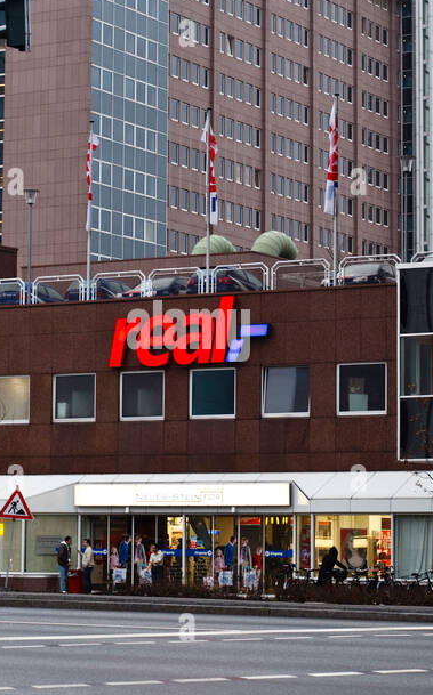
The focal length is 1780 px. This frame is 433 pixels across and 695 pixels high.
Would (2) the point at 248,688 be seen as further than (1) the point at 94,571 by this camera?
No

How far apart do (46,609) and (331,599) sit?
655cm

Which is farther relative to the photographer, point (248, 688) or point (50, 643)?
point (50, 643)

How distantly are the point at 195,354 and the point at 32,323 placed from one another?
628 centimetres

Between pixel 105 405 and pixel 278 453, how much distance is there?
598cm

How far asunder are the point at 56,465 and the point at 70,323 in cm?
436

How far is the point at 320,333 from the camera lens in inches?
1984

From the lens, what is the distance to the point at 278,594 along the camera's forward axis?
42.2m

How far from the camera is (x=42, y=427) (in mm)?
54789

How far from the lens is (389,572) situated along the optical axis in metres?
45.7

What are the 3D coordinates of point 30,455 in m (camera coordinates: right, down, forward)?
(-5.75, 3.35, 54.89)

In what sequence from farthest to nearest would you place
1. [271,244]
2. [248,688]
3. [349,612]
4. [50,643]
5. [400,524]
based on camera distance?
[271,244] → [400,524] → [349,612] → [50,643] → [248,688]

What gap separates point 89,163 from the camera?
197 feet

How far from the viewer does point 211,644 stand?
25.3m

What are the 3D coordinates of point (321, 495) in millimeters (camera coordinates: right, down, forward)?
(2884, 4078, 48914)

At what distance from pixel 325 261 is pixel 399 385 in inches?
266

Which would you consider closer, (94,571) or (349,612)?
(349,612)

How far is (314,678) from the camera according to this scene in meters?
19.1

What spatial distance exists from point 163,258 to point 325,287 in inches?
692

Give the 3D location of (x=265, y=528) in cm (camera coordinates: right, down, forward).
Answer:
(138, 512, 5015)

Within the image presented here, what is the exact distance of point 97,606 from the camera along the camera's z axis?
40.9 metres

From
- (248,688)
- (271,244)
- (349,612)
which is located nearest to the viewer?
(248,688)

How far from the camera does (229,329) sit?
51.4m
